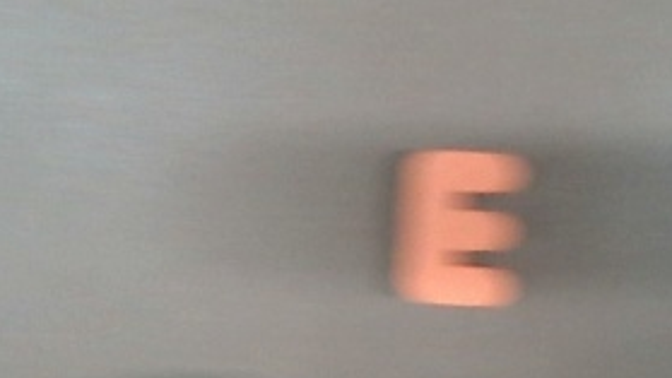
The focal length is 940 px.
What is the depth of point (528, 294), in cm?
19.9
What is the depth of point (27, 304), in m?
0.195
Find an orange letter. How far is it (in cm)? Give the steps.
Location: (441, 234)
Opposite edges: (456, 305), (464, 151)
Apparent span = √((464 − 456)² + (305 − 151)²) = 154 px
Real span ≈ 3.1 cm
Distance from the camera = focal length × real span / apparent span = 940 × 3.1 / 154 = 18.9 cm
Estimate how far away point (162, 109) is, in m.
0.193
